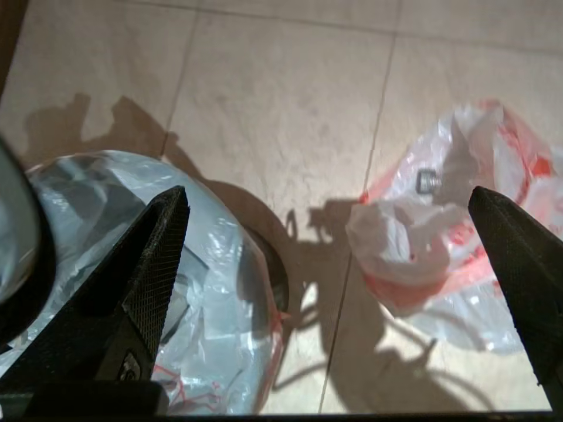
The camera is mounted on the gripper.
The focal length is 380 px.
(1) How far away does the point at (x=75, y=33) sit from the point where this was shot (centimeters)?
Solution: Estimated at 62.6 cm.
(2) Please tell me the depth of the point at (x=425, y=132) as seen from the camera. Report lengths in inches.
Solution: The point at (x=425, y=132) sits about 18.6 in away.
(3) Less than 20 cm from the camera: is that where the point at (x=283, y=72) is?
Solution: no
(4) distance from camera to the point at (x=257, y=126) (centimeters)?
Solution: The point at (x=257, y=126) sits about 52.6 cm away.
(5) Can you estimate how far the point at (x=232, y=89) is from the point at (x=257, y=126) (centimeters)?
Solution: I get 7.0 cm.
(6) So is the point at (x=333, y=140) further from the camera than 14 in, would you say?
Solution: yes
